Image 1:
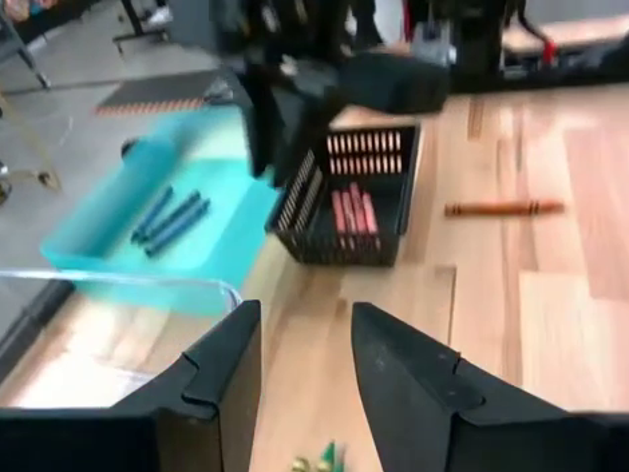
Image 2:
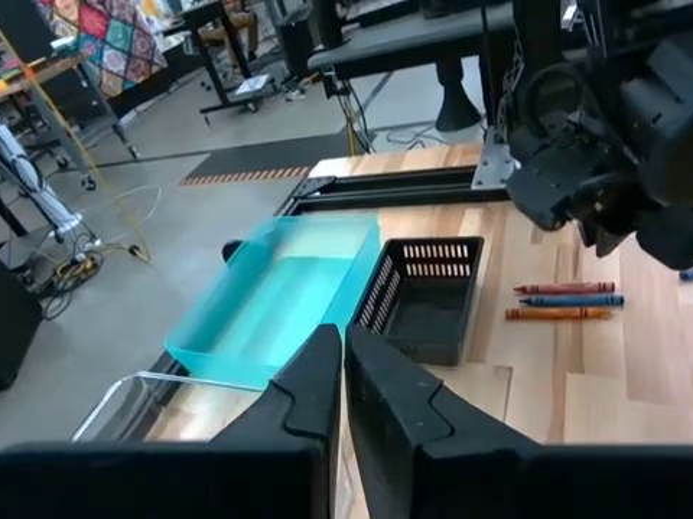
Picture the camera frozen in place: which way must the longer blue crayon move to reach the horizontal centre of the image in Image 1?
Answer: Right.
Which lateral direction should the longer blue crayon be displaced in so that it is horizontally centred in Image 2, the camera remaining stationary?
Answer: Left.
